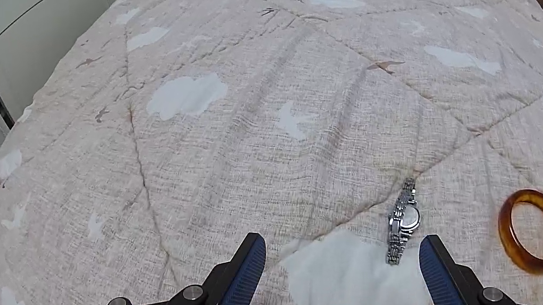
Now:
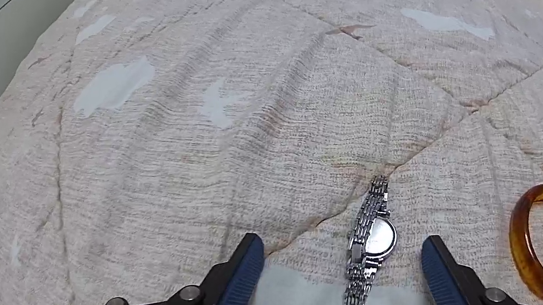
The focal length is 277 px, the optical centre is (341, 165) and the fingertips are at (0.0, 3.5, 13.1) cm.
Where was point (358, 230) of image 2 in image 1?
[396, 212]
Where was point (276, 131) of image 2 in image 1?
[339, 144]
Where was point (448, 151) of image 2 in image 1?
[456, 163]
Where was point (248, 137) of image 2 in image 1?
[321, 147]
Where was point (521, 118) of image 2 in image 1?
[514, 141]
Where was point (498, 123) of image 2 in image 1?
[495, 144]
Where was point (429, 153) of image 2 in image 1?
[443, 164]
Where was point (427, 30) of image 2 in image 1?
[445, 66]
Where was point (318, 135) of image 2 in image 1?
[368, 148]
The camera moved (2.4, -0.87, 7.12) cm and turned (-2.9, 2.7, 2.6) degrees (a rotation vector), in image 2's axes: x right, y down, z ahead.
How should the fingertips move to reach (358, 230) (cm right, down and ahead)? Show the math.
Same point in image 1: (396, 212)
Lens distortion: small
With the camera's turn undone = (396, 212) rotated by (2.9, -2.7, -2.6) degrees = (384, 195)
Disparity in y = 195 - 230 = -35 px
Pixels from centre = 195 - 165 = 30 px
Depth = (focal length * move down - pixels from centre * move ahead) / disparity = (277 * (-0.87) - 30 * 7.12) / (-35) = (-240.99 - 213.6) / (-35) = -454.59 / (-35) = 13.0 cm
Right of the camera = (x - centre x) * depth / focal length = (358 - 341) * 13.0 / 277 = 0.8 cm
Down from the camera = (y - centre y) * depth / focal length = (230 - 165) * 13.0 / 277 = 3.1 cm
Offset = (right, down, depth) - fingertips = (0.8, 3.1, 13.0) - (0.0, 3.5, 13.1) = (0.8, -0.4, -0.1) cm
Between the fingers? yes
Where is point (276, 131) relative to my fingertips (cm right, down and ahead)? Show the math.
Same point in image 1: (339, 144)
Lens distortion: small
With the camera's turn undone = (339, 144) rotated by (2.9, -2.7, -2.6) degrees = (325, 130)
Disparity in x = 325 - 276 = 49 px
Pixels from centre = 325 - 341 = -16 px
Depth = (focal length * move right - pixels from centre * move ahead) / disparity = (277 * 2.4 - (-16) * 7.12) / 49 = (664.8 - (-113.92)) / 49 = 778.72 / 49 = 15.9 cm
Right of the camera = (x - centre x) * depth / focal length = (276 - 341) * 15.9 / 277 = -3.7 cm
Down from the camera = (y - centre y) * depth / focal length = (131 - 165) * 15.9 / 277 = -2.0 cm
Offset = (right, down, depth) - fingertips = (-3.7, -2.0, 15.9) - (0.0, 3.5, 13.1) = (-3.7, -5.5, 2.8) cm
Between the fingers? no
